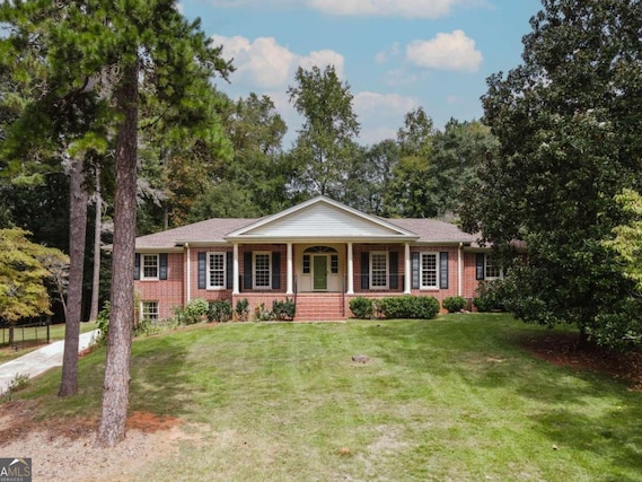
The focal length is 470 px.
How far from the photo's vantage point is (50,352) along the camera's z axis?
15123 mm

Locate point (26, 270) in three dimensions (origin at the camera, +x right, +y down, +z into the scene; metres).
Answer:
(-10.79, 1.07, 17.36)

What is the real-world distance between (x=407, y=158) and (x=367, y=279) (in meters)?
21.1

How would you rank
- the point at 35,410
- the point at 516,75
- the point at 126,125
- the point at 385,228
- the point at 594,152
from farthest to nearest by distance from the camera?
the point at 385,228 → the point at 516,75 → the point at 594,152 → the point at 35,410 → the point at 126,125

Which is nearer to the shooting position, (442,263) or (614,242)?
(614,242)

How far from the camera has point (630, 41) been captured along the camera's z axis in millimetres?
11594

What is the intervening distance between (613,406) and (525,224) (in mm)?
5223

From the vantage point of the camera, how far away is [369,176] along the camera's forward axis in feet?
145

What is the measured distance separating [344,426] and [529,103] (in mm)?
9472

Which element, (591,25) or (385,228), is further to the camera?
(385,228)

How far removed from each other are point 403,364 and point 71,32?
9.81 m

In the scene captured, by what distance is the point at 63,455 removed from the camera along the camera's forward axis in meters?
7.07

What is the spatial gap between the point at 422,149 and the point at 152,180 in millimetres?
22192

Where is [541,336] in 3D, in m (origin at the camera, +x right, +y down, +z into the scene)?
(6.75, 2.94, 14.56)

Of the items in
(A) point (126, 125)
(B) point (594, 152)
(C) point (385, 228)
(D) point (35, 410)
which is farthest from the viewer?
(C) point (385, 228)

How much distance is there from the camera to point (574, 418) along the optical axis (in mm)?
8553

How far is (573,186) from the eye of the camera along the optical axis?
11.3 m

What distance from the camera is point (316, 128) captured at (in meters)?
37.6

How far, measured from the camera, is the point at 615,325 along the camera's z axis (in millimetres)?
9984

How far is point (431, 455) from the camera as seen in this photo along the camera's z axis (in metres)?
7.01

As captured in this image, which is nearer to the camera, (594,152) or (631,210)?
(631,210)

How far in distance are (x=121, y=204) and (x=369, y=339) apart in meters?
9.28

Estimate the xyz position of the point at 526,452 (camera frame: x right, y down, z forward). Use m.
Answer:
(3.08, 3.16, 7.12)
